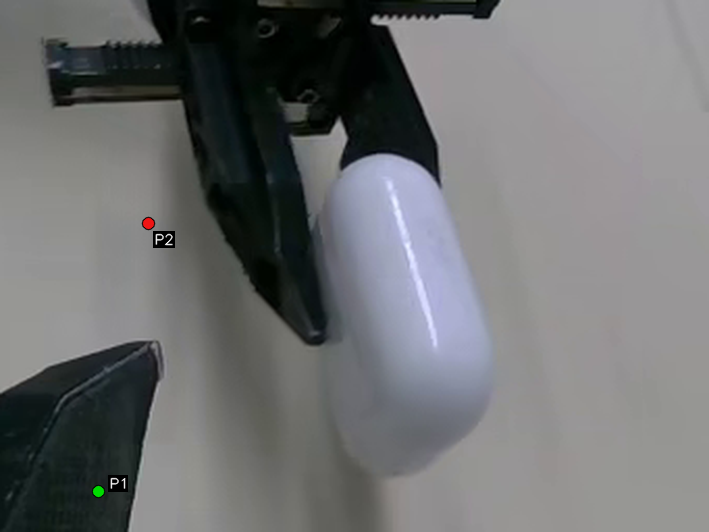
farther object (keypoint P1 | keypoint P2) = Keypoint P2.
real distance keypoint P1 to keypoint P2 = 19.5 cm.
